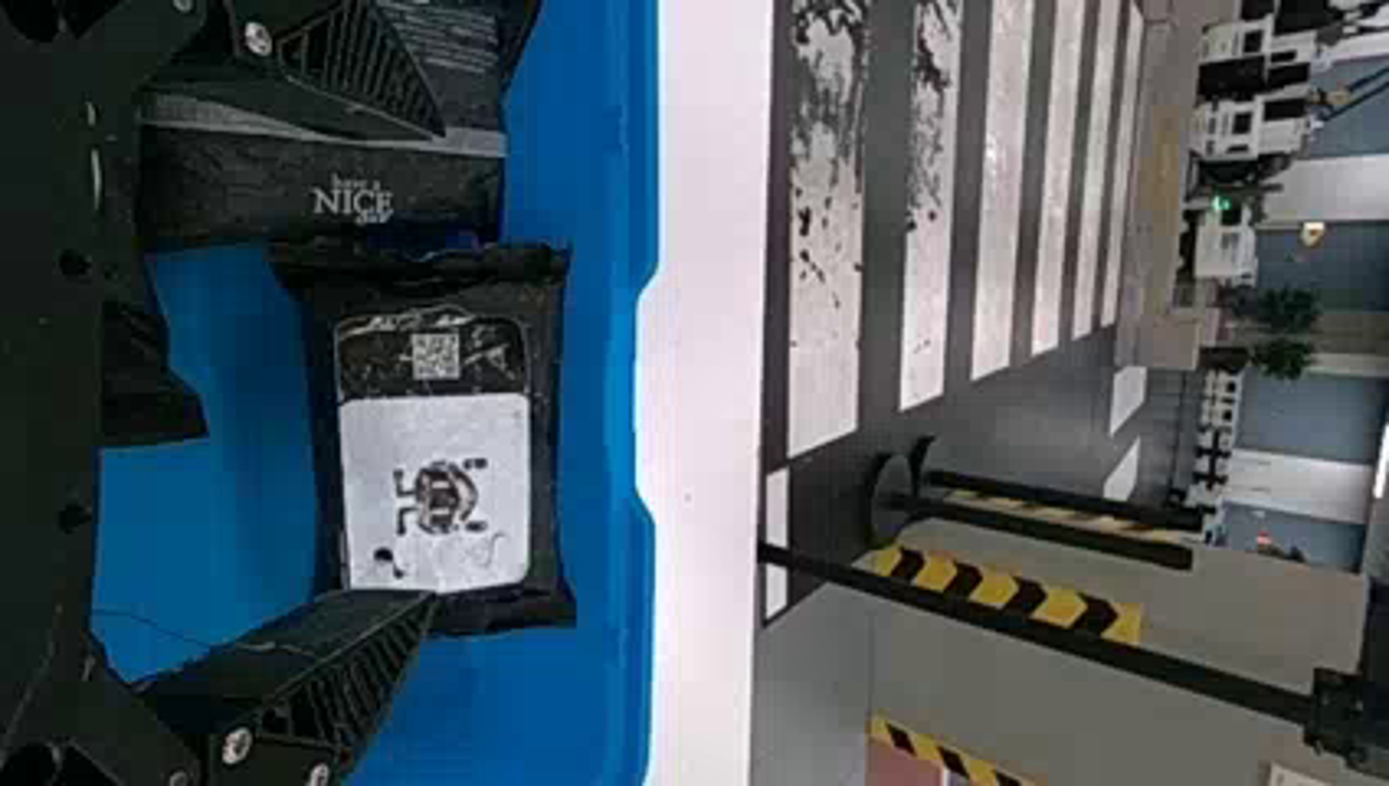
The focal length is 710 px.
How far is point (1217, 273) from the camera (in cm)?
752.6
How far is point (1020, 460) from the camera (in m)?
3.821
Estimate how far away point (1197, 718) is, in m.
1.905
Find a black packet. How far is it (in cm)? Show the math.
Location: (437, 329)
Edge pixels: (314, 439), (553, 432)
Apparent span = √((553 − 314)² + (439 − 432)²) = 239 px
Real span ≈ 7.5 cm
Distance = focal length × real span ÷ apparent span = 710 × 7.5 ÷ 239 = 22.3 cm
